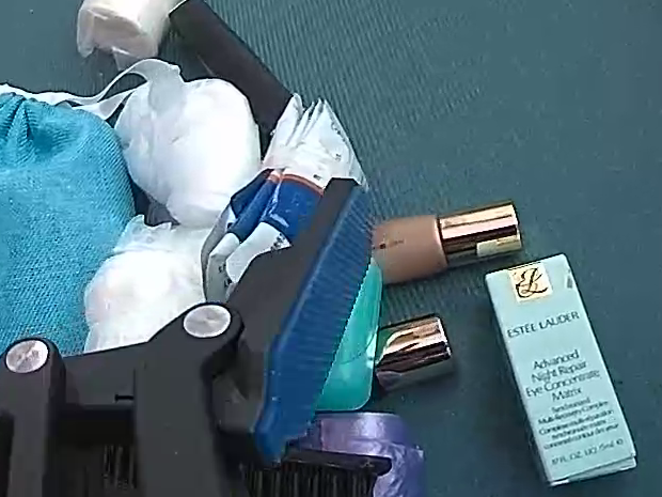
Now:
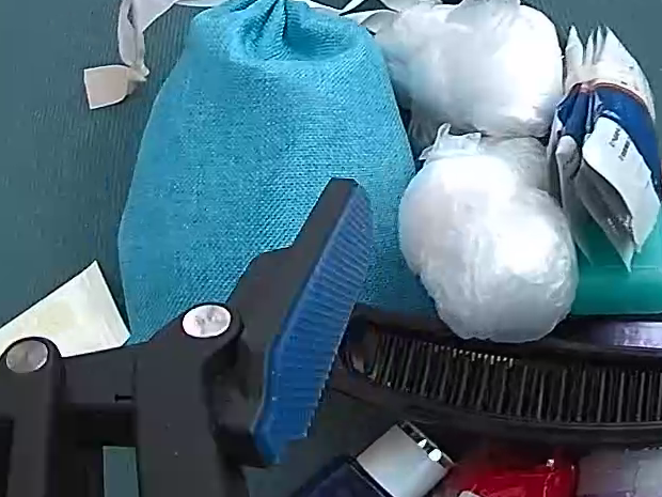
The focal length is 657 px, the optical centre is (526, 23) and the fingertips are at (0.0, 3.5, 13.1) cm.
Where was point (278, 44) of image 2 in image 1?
[21, 148]
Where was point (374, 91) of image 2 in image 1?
[90, 186]
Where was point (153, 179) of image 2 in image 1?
out of view
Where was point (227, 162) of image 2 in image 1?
out of view
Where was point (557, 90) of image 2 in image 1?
[249, 175]
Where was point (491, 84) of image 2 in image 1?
[178, 172]
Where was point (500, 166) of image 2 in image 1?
[171, 262]
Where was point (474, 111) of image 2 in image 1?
[169, 200]
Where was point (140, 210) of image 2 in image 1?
out of view
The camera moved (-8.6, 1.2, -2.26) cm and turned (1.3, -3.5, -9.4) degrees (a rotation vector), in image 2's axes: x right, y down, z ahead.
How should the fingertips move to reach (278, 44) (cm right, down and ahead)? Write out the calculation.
In image 1: (21, 148)
Lens distortion: too large to triangulate
Depth ≈ 20.8 cm
Right of the camera ≈ -8.3 cm
Down from the camera ≈ 0.7 cm
From the fingertips = (right, down, depth) - fingertips = (-8.3, 0.7, 20.8) - (0.0, 3.5, 13.1) = (-8.3, -2.8, 7.7) cm
Between the fingers? no
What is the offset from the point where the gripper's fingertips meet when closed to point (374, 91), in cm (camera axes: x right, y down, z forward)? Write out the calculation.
In image 1: (90, 186)
Lens distortion: too large to triangulate
Depth ≈ 19.7 cm
Right of the camera ≈ -4.7 cm
Down from the camera ≈ 2.1 cm
From the fingertips = (right, down, depth) - fingertips = (-4.7, 2.1, 19.7) - (0.0, 3.5, 13.1) = (-4.7, -1.4, 6.6) cm
Between the fingers? no
